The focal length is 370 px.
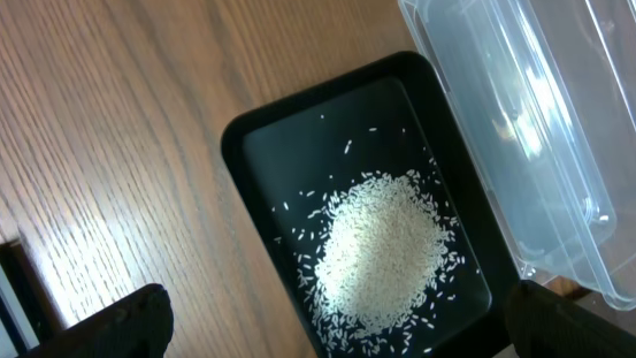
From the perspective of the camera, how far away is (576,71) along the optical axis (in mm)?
336

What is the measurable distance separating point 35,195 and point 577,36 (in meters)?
0.460

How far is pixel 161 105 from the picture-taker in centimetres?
29.1

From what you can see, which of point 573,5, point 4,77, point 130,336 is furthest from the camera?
point 573,5

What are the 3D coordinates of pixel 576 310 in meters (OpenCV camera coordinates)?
(0.052, 0.026, 0.073)

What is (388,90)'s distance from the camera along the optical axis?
334 millimetres

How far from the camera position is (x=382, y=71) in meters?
0.322

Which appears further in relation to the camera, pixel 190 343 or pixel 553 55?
pixel 553 55

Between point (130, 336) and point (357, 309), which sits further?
point (357, 309)

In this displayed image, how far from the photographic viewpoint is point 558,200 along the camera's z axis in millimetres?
280

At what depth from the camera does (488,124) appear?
12.51 inches

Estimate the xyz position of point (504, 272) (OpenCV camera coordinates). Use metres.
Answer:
(0.169, 0.084, 0.331)

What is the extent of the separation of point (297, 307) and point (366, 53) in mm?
224

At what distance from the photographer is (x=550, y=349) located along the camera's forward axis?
7.8cm

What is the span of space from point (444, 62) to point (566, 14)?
0.118 meters

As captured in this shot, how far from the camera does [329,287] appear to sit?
320mm

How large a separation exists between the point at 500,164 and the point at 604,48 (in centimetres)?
13.1

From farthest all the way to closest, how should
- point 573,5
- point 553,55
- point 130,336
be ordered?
point 553,55 → point 573,5 → point 130,336

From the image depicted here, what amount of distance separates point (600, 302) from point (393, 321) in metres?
0.246

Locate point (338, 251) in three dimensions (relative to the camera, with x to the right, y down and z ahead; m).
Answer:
(0.018, 0.062, 0.322)

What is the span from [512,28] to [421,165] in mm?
174

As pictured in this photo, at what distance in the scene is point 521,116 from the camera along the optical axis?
27.2 cm
